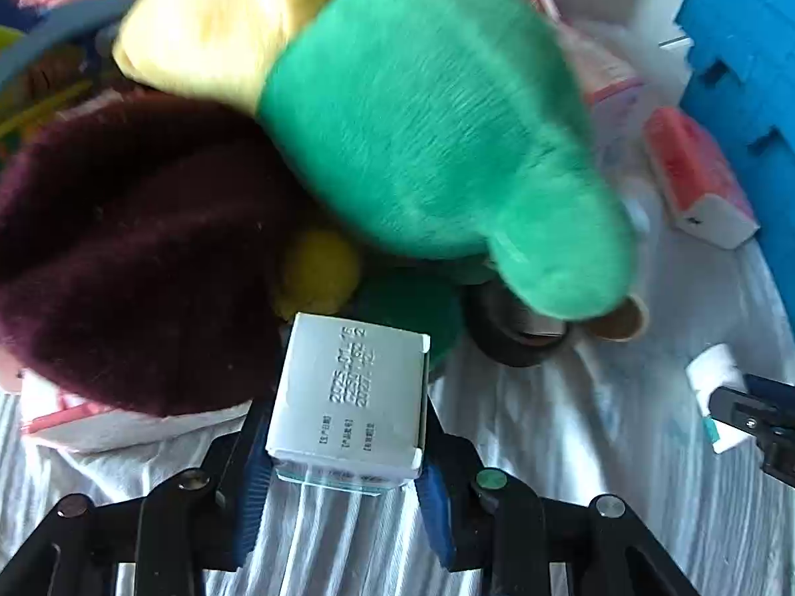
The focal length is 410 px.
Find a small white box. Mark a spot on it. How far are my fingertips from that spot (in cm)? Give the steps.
Where the fingertips would meet: pixel (337, 405), depth ≈ 13.1 cm
Small white box: pixel (351, 393), depth ≈ 8.7 cm
Forward = object depth - fingertip depth = 8.7 - 13.1 = -4.4 cm
Right of the fingertips ≈ 0.3 cm
Down from the fingertips ≈ -1.4 cm
Total distance = √(forward² + right² + down²) = √((-4.4)² + 0.3² + (-1.4)²) = 4.6 cm
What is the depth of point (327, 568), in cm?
10.2
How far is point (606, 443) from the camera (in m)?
0.121
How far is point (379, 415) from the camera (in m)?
0.084
